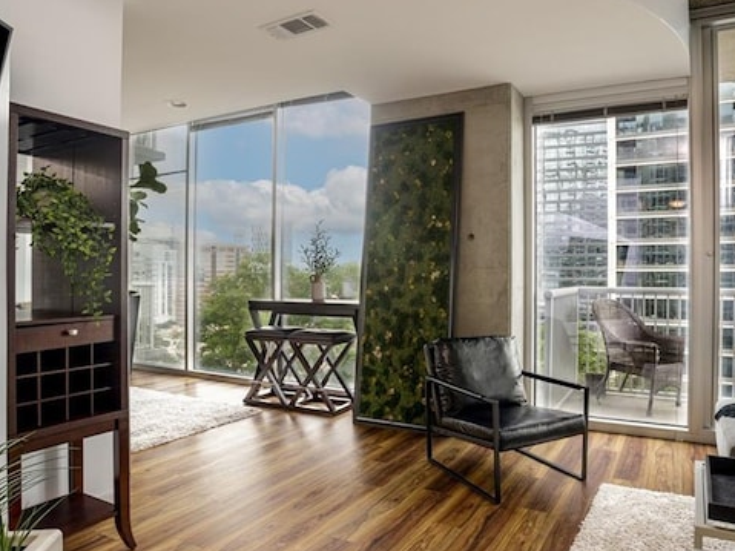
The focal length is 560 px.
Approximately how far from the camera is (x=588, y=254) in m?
4.08

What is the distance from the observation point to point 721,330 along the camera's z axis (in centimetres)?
364

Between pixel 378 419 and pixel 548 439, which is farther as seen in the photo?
pixel 378 419

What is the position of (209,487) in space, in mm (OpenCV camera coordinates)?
(-867, 1171, 3173)

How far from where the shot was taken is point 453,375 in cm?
343

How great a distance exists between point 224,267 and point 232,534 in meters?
3.79

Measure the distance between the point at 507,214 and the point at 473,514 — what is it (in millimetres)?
2124

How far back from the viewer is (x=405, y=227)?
4.36 meters

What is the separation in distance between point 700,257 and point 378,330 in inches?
94.8

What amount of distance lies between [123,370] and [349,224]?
2.99 m

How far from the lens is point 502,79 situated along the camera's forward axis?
390cm

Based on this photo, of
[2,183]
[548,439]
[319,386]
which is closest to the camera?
[2,183]

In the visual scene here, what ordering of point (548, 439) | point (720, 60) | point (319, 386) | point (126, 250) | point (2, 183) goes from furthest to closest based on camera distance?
1. point (319, 386)
2. point (720, 60)
3. point (548, 439)
4. point (126, 250)
5. point (2, 183)

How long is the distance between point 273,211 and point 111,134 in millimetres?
3284

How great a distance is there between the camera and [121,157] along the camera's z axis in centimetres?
248

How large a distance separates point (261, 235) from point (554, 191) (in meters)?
3.00

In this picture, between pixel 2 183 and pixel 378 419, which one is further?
pixel 378 419

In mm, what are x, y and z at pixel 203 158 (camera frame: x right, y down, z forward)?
(-1769, -1268, 6209)

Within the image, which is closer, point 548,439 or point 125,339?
point 125,339

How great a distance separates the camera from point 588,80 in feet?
12.6

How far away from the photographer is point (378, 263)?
4.48 metres

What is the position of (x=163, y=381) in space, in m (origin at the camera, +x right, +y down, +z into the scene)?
(-2.13, 1.11, 6.06)

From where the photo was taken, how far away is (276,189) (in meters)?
5.70
